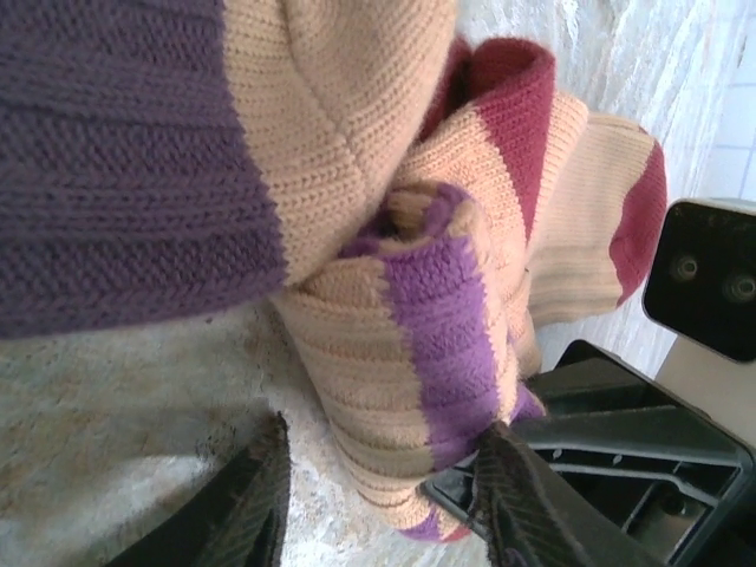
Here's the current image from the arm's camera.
- Which direction, right or left as seen in the image, should the dark purple sock @ (108, 155) be nudged to get it farther from the purple-and-tan striped cuff @ (437, 320)?
- left
- If this image were rotated a full 360 degrees, on which side of the purple-and-tan striped cuff @ (437, 320) would the dark purple sock @ (108, 155) be, right or left?
- left
